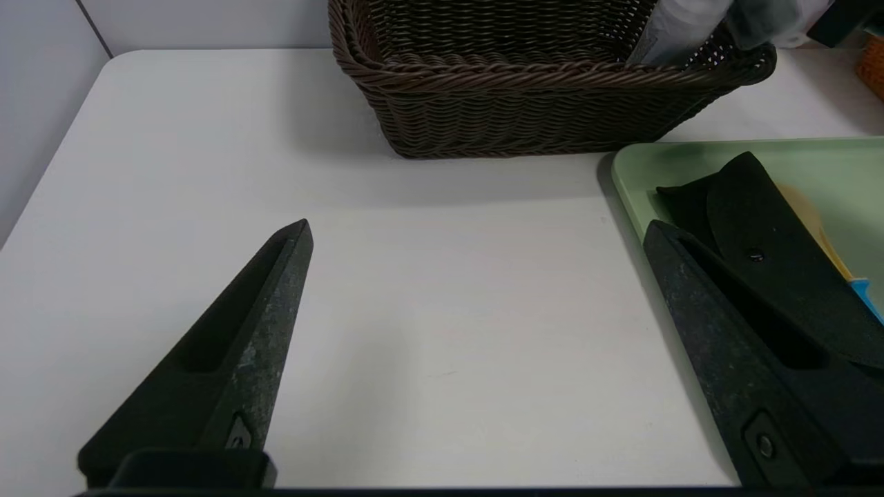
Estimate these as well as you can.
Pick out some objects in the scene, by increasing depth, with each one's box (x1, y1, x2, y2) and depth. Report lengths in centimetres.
brown wicker basket: [329, 0, 776, 158], 25.8 cm
green tray: [612, 137, 884, 309], 36.8 cm

